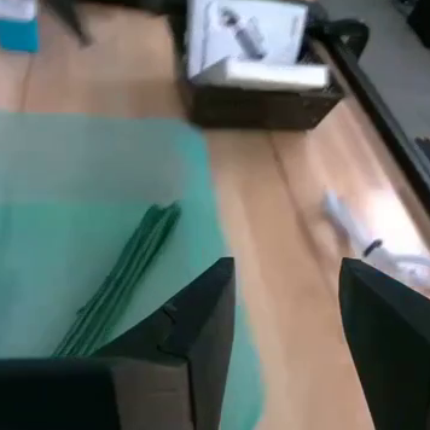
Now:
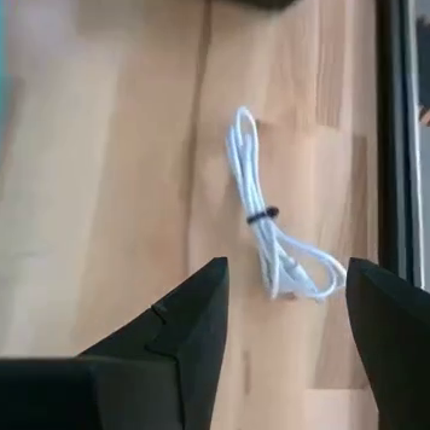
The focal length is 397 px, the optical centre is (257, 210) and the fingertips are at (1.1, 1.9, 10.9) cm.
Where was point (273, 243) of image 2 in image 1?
[392, 261]
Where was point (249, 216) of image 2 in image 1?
[366, 250]
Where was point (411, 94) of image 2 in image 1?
[422, 157]
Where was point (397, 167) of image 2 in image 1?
out of view
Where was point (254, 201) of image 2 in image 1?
[364, 238]
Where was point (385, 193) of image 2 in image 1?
out of view
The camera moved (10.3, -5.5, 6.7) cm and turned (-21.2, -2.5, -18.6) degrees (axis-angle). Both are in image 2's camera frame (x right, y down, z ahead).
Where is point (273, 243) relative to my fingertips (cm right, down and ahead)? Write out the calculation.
In image 1: (392, 261)
Lens distortion: small
Corrected for the turn = (392, 261) rotated by (21.2, 2.5, 18.6) degrees = (412, 159)
Parallax in x = 412 − 273 = 139 px
Pixels from centre = 412 − 257 = 155 px
Depth = (focal length × move right − pixels from centre × move ahead) ÷ parallax = (397 × 10.3 − 155 × 6.7) ÷ 139 = (4089.1 − 1038.5) ÷ 139 = 3050.6 ÷ 139 = 21.9 cm
Right of the camera = (x − centre x) × depth ÷ focal length = (273 − 257) × 21.9 ÷ 397 = 0.9 cm
Down from the camera = (y − centre y) × depth ÷ focal length = (243 − 210) × 21.9 ÷ 397 = 1.8 cm
From the fingertips = (right, down, depth) − fingertips = (0.9, 1.8, 21.9) − (1.1, 1.9, 10.9) = (-0.2, -0.1, 11.0) cm
Between the fingers? no
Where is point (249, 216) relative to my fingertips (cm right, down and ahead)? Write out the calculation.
In image 1: (366, 250)
Lens distortion: small
Corrected for the turn = (366, 250) rotated by (21.2, 2.5, 18.6) degrees = (392, 140)
Parallax in x = 392 − 249 = 143 px
Pixels from centre = 392 − 257 = 135 px
Depth = (focal length × move right − pixels from centre × move ahead) ÷ parallax = (397 × 10.3 − 135 × 6.7) ÷ 143 = (4089.1 − 904.5) ÷ 143 = 3184.6 ÷ 143 = 22.3 cm
Right of the camera = (x − centre x) × depth ÷ focal length = (249 − 257) × 22.3 ÷ 397 = -0.4 cm
Down from the camera = (y − centre y) × depth ÷ focal length = (216 − 210) × 22.3 ÷ 397 = 0.3 cm
From the fingertips = (right, down, depth) − fingertips = (-0.4, 0.3, 22.3) − (1.1, 1.9, 10.9) = (-1.5, -1.6, 11.4) cm
Between the fingers? no
